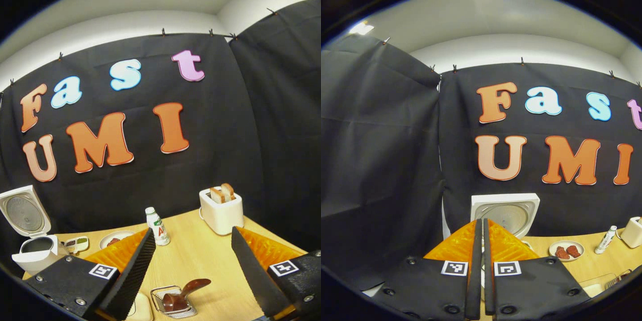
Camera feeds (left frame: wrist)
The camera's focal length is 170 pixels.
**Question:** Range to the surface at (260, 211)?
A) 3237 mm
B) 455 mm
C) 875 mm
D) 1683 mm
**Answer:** C

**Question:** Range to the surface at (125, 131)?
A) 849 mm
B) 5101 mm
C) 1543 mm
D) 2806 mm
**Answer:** A

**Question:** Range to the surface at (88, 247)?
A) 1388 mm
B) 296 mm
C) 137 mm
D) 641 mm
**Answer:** D

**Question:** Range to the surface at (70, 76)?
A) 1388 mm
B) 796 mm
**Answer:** B

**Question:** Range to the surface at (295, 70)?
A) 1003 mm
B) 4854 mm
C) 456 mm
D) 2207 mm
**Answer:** C

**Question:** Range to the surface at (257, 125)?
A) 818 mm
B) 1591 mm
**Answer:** A

